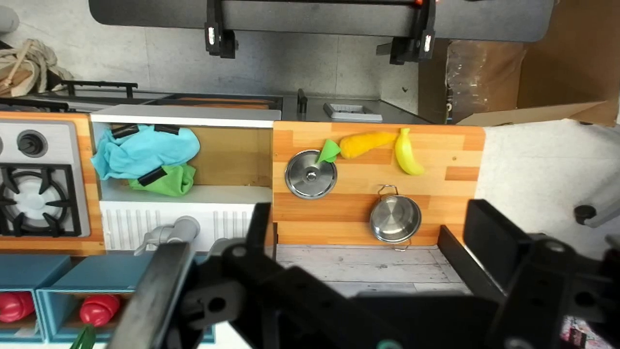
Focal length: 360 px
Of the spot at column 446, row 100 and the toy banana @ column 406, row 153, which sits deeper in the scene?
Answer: The spot at column 446, row 100.
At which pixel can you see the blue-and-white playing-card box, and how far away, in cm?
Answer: I don't see any blue-and-white playing-card box in this image.
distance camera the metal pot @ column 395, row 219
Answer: Approx. 69.6 cm.
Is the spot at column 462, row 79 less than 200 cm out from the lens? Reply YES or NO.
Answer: YES.
